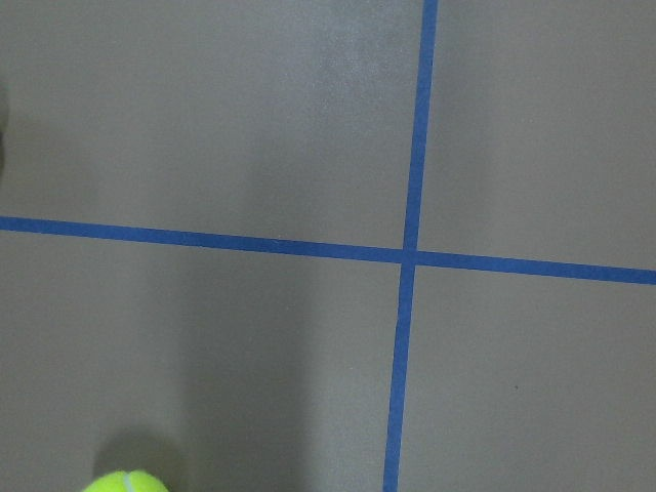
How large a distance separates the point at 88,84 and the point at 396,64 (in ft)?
0.740

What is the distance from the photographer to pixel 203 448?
33.7cm

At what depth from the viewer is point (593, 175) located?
1.092ft

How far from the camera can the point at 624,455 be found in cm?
32.7

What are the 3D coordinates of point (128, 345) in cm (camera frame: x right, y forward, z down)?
(-14.4, 34.1, 7.4)

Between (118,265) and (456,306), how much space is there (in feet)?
0.803

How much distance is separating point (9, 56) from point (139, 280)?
7.63 inches

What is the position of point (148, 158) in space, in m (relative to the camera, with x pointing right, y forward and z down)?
(-0.131, 0.345, -0.063)

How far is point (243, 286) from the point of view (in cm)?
34.0

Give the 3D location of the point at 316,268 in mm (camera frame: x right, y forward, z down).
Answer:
(-9, 338, 17)

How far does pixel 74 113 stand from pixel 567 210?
1.190 feet

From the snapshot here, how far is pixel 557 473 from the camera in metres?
0.328

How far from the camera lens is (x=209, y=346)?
0.339 m

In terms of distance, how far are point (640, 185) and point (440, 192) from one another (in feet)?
0.459

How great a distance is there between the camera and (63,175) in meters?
0.346

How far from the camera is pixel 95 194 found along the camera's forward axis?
13.59 inches

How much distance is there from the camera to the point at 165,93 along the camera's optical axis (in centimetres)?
34.6

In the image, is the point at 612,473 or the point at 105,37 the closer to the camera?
the point at 612,473

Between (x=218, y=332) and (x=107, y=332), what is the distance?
0.082 metres
